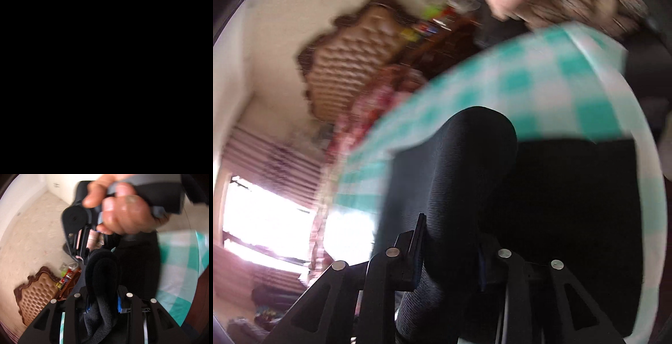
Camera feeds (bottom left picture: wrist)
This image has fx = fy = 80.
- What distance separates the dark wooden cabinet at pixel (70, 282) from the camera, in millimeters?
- Roughly 1078 millimeters from the viewpoint.
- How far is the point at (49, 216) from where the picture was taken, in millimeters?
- Maybe 1245 millimeters.
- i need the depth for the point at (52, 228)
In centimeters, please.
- About 130.8 centimeters.
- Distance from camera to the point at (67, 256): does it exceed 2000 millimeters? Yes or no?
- No.
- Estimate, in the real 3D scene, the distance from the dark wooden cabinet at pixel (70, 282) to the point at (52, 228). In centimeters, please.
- Around 115.3 centimeters, point to point.
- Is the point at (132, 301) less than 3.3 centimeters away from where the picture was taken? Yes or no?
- No.
